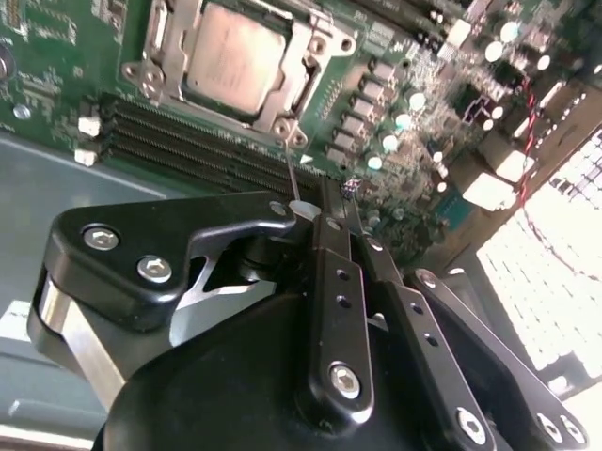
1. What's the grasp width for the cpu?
around 1.6 inches
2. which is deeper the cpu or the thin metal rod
the thin metal rod
